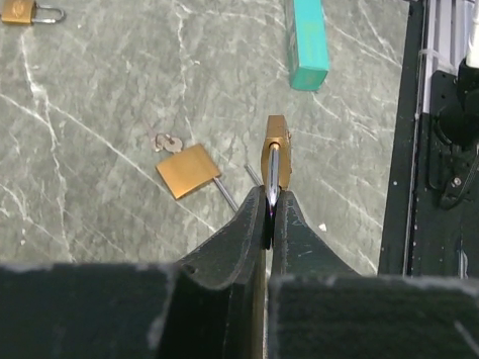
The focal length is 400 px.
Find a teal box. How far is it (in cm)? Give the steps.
Pixel: (307, 53)
Endpoints: (286, 28), (325, 26)
Apparent size = √((325 - 286)² + (28 - 26)²) = 39 px
Real size ≈ 5.3 cm
Depth = focal length × real size / apparent size = 400 × 5.3 / 39 = 54.4 cm
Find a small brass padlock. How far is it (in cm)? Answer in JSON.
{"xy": [17, 10], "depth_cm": 47.2}
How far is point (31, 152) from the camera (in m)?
0.416
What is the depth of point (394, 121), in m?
0.546
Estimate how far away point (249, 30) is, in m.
0.556
